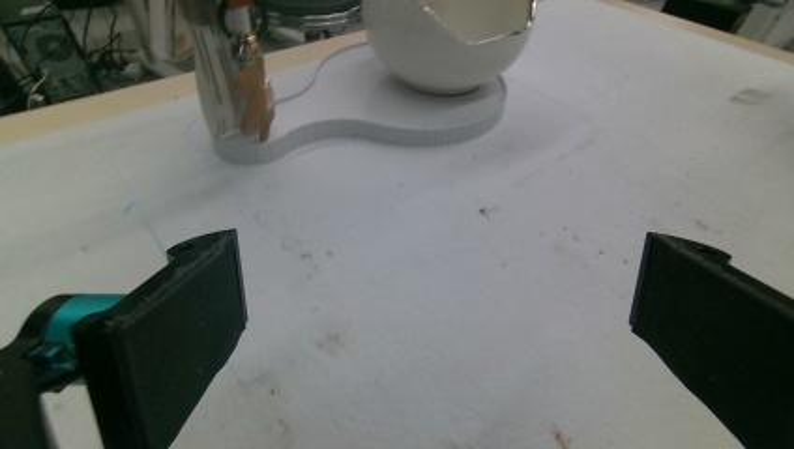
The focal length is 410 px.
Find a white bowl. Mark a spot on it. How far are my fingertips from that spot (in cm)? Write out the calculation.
Where the fingertips would meet: at (431, 251), depth ≈ 11.4 cm
White bowl: at (448, 42), depth ≈ 28.0 cm
Ahead = object depth - fingertip depth = 28.0 - 11.4 = 16.6 cm
Right of the fingertips ≈ 2.6 cm
Down from the fingertips ≈ -13.4 cm
Straight-line distance = √(ahead² + right² + down²) = √(16.6² + 2.6² + (-13.4)²) = 21.5 cm
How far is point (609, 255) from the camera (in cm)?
24.2
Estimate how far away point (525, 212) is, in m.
0.264
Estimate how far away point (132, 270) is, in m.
0.214
